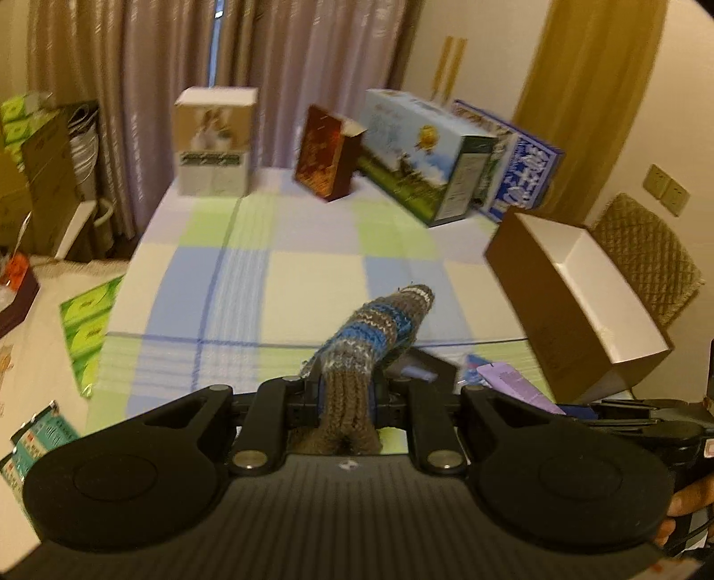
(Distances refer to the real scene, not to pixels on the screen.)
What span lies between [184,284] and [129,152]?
1.274m

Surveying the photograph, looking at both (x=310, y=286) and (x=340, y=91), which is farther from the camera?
(x=340, y=91)

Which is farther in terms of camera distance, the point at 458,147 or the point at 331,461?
the point at 458,147

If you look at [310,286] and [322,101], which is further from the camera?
[322,101]

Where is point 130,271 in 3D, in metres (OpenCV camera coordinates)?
(-0.314, -0.018, 0.404)

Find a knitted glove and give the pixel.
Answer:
[379,326]

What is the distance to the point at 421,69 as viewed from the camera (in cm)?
108.3

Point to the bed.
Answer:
[313,263]

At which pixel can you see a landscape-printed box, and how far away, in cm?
[420,156], 59.5 cm

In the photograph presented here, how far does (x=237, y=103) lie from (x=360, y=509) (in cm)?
56.2

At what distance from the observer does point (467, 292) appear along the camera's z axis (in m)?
0.524

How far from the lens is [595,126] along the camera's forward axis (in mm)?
700

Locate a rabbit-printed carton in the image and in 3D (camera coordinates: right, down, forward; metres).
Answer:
(214, 143), at (-0.227, -0.237, 0.495)

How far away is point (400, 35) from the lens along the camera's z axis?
44.67 inches

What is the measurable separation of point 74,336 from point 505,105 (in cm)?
110.9

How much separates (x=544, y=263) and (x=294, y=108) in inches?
49.27

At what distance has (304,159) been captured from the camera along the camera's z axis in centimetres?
61.6

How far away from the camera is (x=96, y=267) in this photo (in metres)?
0.701

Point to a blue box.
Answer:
(527, 170)

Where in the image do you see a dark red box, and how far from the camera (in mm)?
(326, 154), 573 mm

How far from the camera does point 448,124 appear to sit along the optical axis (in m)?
0.536

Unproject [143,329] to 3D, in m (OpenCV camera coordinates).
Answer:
(-0.252, 0.056, 0.349)

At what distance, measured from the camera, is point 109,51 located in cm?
83.6
